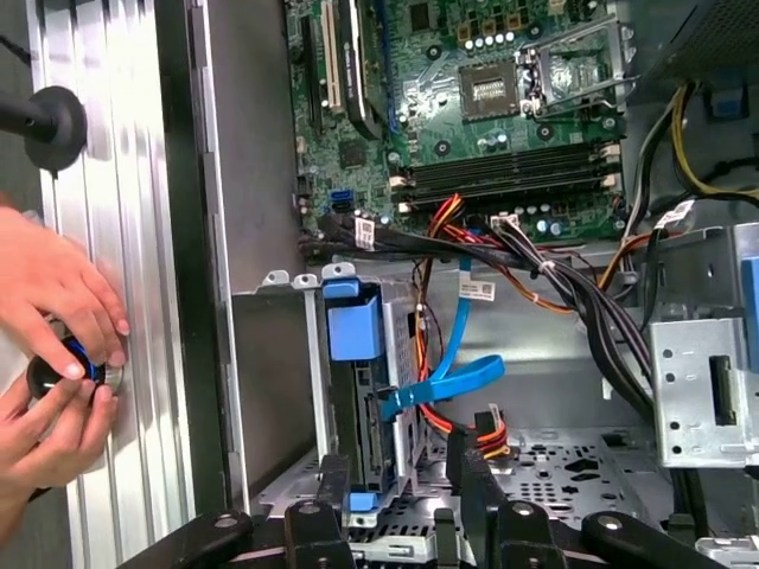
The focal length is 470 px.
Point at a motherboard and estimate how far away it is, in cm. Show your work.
Position in the image: (486, 101)
Edge pixels: (295, 121), (623, 121)
Apparent size = 623 - 295 = 328 px
True size ~ 24.9 cm
Distance from the camera = focal length * true size / apparent size = 470 * 24.9 / 328 = 35.7 cm
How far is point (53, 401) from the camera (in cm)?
39.9
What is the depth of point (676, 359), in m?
0.193
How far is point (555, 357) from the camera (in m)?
0.356
